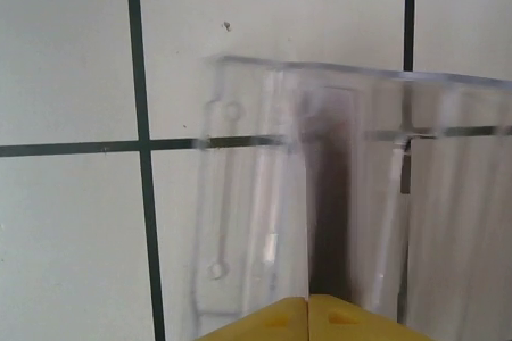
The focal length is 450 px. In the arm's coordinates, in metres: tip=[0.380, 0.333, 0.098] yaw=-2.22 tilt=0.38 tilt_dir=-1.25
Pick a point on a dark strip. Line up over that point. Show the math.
Dark strip: pixel (133, 31)
Spot straight below the gripper: (256, 214)
Offset right in the image ≈ -0.041 m
Offset up in the image ≈ 0.068 m
Image right, in the arm's axes = (cos(yaw), sin(yaw)) = (cos(-2.22), sin(-2.22)) = (-0.605, -0.797)
Image up, in the arm's axes = (-sin(yaw), cos(yaw)) = (0.797, -0.605)
Move = offset right × image right + offset up × image up = -0.041 × (-0.605, -0.797) + 0.068 × (0.797, -0.605) = (0.079, -0.008) m
Target = tip + move = (0.380, 0.333) + (0.079, -0.008) = (0.459, 0.325) m
Distance to move = √(0.079² + (-0.008)²) = 0.079 m
Lined up to begin with (within 0.02 m)? 0.079 ≥ 0.02, so no
